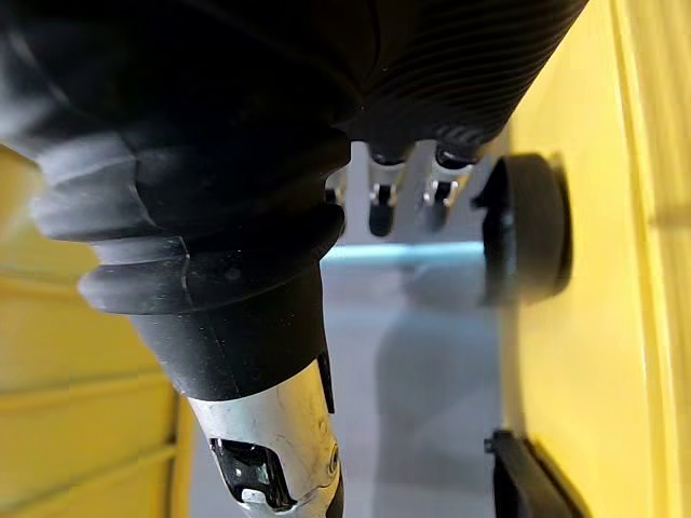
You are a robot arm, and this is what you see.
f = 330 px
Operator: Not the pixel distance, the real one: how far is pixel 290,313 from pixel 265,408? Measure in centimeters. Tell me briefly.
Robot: A string stretched from pixel 290,313 to pixel 265,408 would measure 3.1 centimeters.
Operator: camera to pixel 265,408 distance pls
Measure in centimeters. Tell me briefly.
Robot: Looking through the camera, pixel 265,408 is about 9.0 centimeters away.
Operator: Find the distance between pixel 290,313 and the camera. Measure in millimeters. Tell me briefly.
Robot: Looking through the camera, pixel 290,313 is about 80 millimeters away.
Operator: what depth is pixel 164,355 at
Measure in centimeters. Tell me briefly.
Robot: From the lens, pixel 164,355 is about 8.2 centimeters away.
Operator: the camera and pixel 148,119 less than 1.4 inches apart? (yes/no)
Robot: no
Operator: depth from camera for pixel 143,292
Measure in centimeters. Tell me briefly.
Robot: Along the camera's viewing axis, pixel 143,292 is 6.2 centimeters out.
